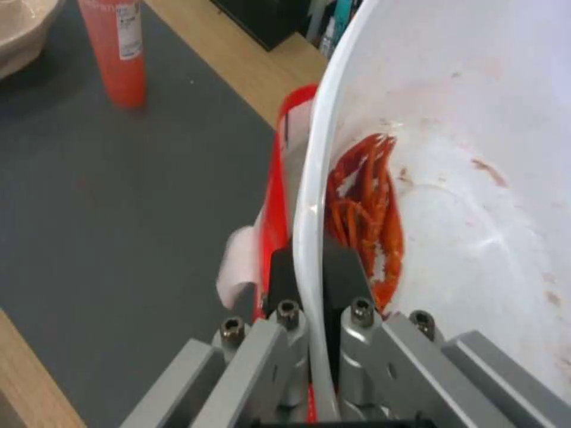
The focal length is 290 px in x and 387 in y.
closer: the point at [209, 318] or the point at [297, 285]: point at [297, 285]
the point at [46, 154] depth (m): 0.389
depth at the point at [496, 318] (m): 0.183
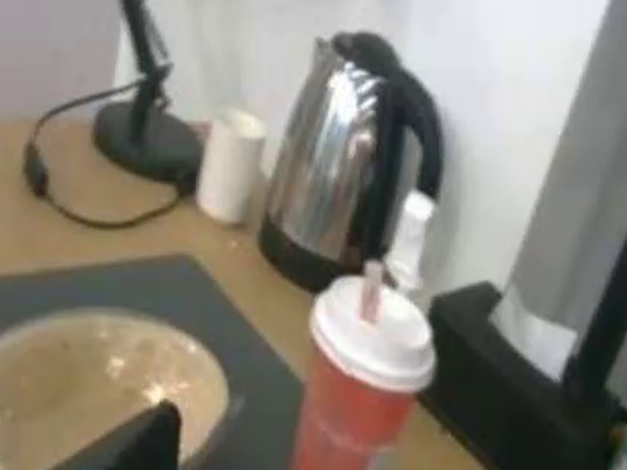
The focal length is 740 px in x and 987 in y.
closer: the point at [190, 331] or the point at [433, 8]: point at [190, 331]
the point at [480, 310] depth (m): 0.829
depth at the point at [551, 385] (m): 0.761
